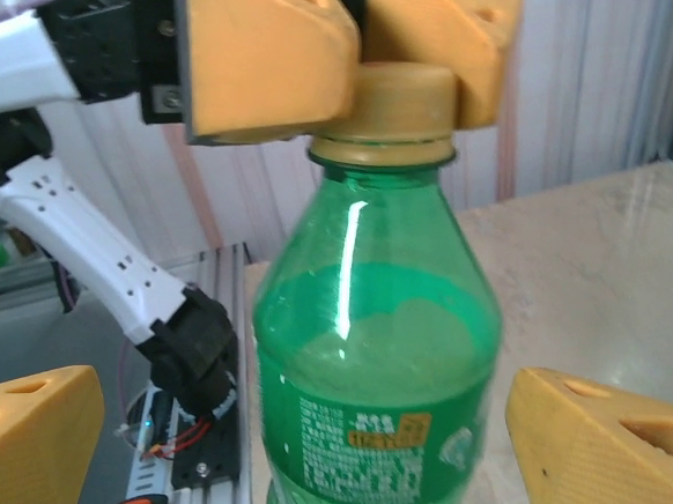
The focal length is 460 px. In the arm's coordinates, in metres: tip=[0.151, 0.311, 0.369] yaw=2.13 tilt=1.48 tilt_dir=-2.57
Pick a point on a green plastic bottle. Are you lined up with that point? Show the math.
Green plastic bottle: at (378, 377)
Going straight down, the gripper lands at: (311, 414)
Gap right in the image ≈ 0.016 m
Gap up in the image ≈ 0.002 m
Image right, in the arm's axes = (cos(yaw), sin(yaw)) = (cos(2.13), sin(2.13)) = (-0.531, 0.848)
Image up, in the arm's axes = (-sin(yaw), cos(yaw)) = (-0.848, -0.531)
Move = gap right × image right + gap up × image up = 0.016 × (-0.531, 0.848) + 0.002 × (-0.848, -0.531) = (-0.010, 0.013) m
Target = tip + move = (0.151, 0.311) + (-0.010, 0.013) = (0.141, 0.324) m
Distance to move = √((-0.010)² + 0.013²) = 0.016 m
Lined up (within 0.02 m)? 0.016 < 0.02, so yes
